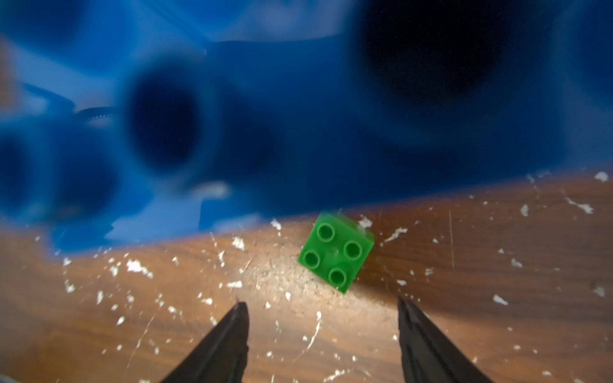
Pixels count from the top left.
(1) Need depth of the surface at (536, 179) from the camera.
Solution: 108 millimeters.
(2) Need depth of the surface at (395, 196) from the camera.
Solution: 125 millimeters.
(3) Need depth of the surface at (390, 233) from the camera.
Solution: 127 millimeters.
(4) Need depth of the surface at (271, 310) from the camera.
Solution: 149 millimeters.
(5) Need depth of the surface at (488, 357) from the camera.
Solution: 117 millimeters.
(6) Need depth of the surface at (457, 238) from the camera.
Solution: 118 millimeters.
